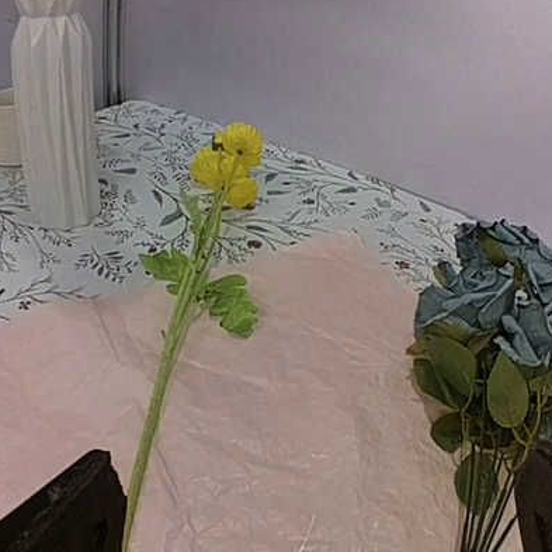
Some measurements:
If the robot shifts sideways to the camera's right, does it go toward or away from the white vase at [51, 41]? Away from.
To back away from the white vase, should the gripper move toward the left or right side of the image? Right.
